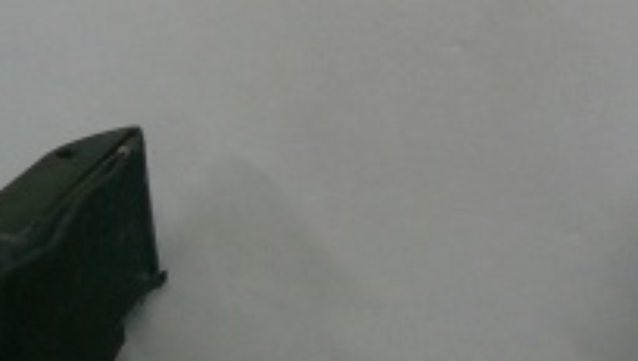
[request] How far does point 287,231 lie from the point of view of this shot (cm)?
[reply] I'd say 10.7 centimeters.
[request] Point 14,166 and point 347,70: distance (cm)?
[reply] About 5.7 centimeters apart.
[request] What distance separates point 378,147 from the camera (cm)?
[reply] Around 11.1 centimeters.
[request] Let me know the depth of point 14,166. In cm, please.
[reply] Estimated at 11.5 centimeters.
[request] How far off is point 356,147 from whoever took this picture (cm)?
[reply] Approximately 11.1 centimeters.
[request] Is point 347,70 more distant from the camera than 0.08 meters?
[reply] Yes
